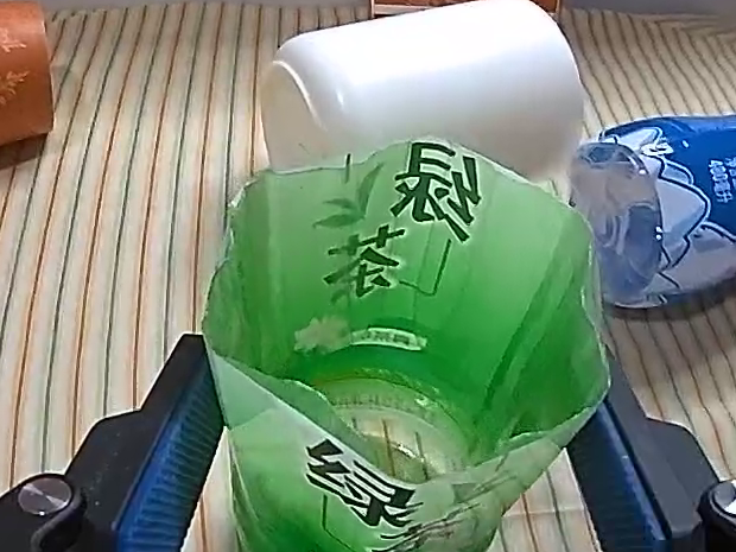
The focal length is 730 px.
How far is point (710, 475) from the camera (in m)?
0.082
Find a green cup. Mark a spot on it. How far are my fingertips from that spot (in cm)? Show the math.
Where the fingertips would meet: at (386, 361), depth ≈ 13.1 cm
Green cup: at (403, 306), depth ≈ 14.0 cm
Forward = object depth − fingertip depth = 14.0 − 13.1 = 0.9 cm
Right of the fingertips ≈ 0.3 cm
Down from the fingertips ≈ -0.9 cm
Straight-line distance = √(forward² + right² + down²) = √(0.9² + 0.3² + (-0.9)²) = 1.3 cm
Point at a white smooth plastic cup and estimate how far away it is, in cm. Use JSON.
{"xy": [482, 75], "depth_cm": 23.7}
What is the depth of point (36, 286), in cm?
22.5
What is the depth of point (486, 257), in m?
0.129
